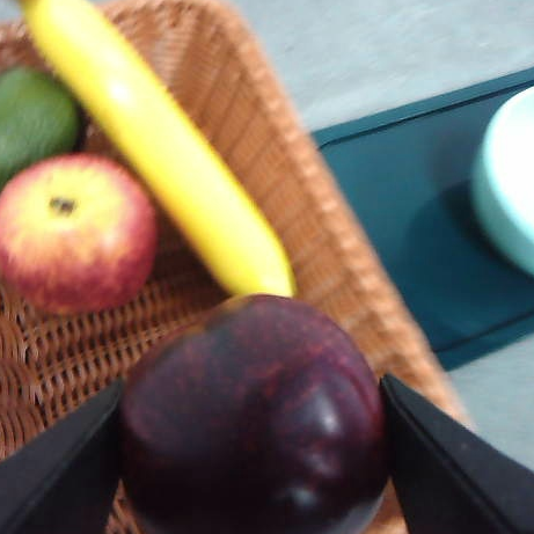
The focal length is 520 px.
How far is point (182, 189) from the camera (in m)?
0.26
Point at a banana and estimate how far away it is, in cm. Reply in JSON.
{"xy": [161, 160], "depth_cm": 25.8}
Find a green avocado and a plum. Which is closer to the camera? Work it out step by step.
Green avocado: pixel (4, 133), depth ≈ 24.5 cm
Plum: pixel (255, 421), depth ≈ 9.2 cm
Compare the depths: 9.2 < 24.5
Closer: plum
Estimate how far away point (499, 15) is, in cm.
40.4
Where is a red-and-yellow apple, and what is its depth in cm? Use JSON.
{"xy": [75, 232], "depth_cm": 21.4}
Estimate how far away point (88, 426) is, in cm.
9.9
